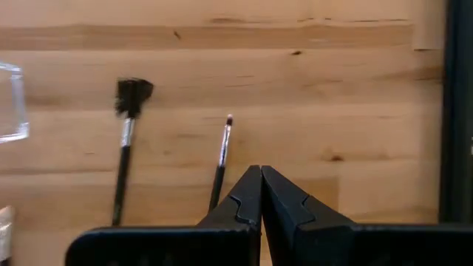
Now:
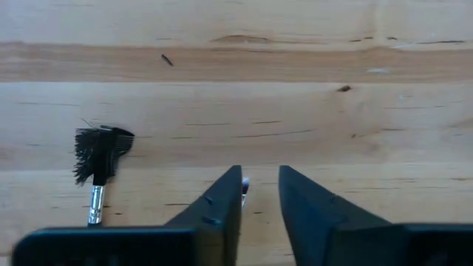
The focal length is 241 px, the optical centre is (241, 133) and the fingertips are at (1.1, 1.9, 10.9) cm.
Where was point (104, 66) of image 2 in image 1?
[138, 39]
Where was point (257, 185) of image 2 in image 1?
[240, 122]
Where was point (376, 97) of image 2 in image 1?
[318, 59]
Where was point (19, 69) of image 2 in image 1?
[81, 41]
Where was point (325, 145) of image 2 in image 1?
[286, 92]
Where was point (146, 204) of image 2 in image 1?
[164, 134]
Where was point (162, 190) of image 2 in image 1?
[174, 124]
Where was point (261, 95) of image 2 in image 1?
[240, 58]
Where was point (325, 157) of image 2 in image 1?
[286, 101]
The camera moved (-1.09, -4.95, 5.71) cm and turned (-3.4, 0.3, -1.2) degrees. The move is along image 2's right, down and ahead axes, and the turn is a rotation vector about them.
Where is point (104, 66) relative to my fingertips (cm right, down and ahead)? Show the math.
In image 1: (138, 39)
Lens distortion: small
Corrected for the turn = (138, 39) rotated by (3.4, -0.3, 1.2) degrees = (136, 20)
Shift in y = 20 - 66 = -46 px
Pixels from centre = 20 - 133 = -113 px
Depth = (focal length * move down - pixels from centre * move ahead) / shift = (241 * (-4.95) - (-113) * 5.71) / (-46) = (-1192.95 - (-645.23)) / (-46) = -547.72 / (-46) = 11.9 cm
Right of the camera = (x - centre x) * depth / focal length = (104 - 241) * 11.9 / 241 = -6.8 cm
Down from the camera = (y - centre y) * depth / focal length = (66 - 133) * 11.9 / 241 = -3.3 cm
From the fingertips = (right, down, depth) - fingertips = (-6.8, -3.3, 11.9) - (1.1, 1.9, 10.9) = (-7.9, -5.2, 1.0) cm
Is that point where the fingertips would close? no
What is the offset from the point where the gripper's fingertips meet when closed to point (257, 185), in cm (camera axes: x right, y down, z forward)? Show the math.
In image 1: (240, 122)
Lens distortion: small
Corrected for the turn = (240, 122) rotated by (3.4, -0.3, 1.2) degrees = (239, 108)
Shift in y = 108 - 185 = -77 px
Pixels from centre = 108 - 133 = -25 px
Depth = (focal length * move down - pixels from centre * move ahead) / shift = (241 * (-4.95) - (-25) * 5.71) / (-77) = (-1192.95 - (-142.75)) / (-77) = -1050.2 / (-77) = 13.6 cm
Right of the camera = (x - centre x) * depth / focal length = (257 - 241) * 13.6 / 241 = 0.9 cm
Down from the camera = (y - centre y) * depth / focal length = (185 - 133) * 13.6 / 241 = 2.9 cm
From the fingertips = (right, down, depth) - fingertips = (0.9, 2.9, 13.6) - (1.1, 1.9, 10.9) = (-0.2, 1.0, 2.7) cm
Is that point where the fingertips would close? no
